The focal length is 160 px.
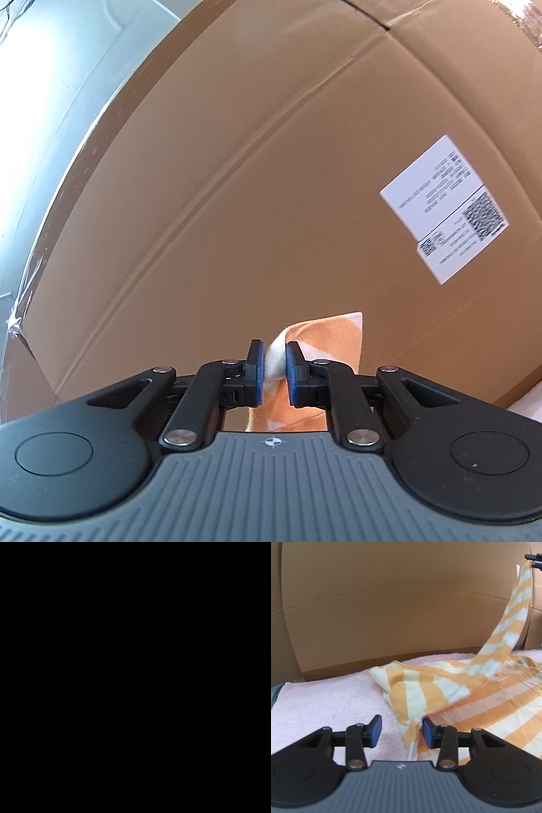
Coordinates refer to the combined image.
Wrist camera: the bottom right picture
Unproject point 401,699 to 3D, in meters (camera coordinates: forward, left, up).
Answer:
(0.186, 0.006, -0.026)

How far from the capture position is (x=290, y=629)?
0.222 metres

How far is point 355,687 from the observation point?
0.257m

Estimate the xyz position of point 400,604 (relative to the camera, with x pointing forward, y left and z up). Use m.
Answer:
(0.268, 0.010, 0.136)

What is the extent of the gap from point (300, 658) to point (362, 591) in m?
0.179

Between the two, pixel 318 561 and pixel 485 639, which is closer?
pixel 318 561

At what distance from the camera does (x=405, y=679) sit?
0.726 ft

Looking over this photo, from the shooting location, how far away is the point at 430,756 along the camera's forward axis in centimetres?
13.1

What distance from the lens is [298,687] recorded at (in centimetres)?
25.9

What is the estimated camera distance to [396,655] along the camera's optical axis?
0.325 meters

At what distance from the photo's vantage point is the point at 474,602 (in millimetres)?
301

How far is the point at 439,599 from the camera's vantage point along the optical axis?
0.281m

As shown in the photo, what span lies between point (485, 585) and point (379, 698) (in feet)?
1.110

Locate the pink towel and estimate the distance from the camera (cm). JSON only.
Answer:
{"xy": [325, 700], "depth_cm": 22.5}

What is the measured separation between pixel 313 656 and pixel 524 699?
15.33 inches

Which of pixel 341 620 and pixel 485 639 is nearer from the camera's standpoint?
pixel 341 620

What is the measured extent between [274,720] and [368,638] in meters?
0.231

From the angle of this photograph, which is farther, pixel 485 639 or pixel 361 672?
pixel 485 639
